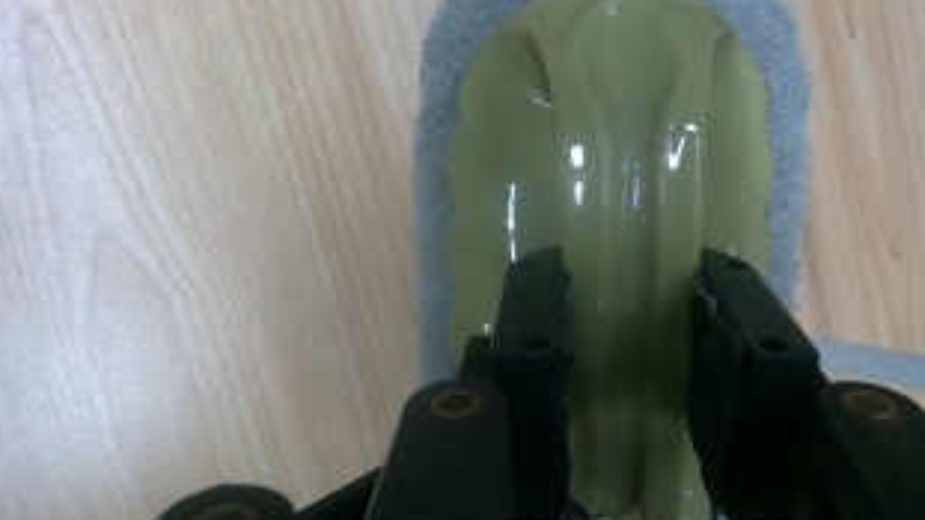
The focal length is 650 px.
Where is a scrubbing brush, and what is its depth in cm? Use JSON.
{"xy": [611, 147], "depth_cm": 9.4}
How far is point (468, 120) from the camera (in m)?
0.10
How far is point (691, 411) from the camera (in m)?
0.10
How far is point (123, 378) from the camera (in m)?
0.18
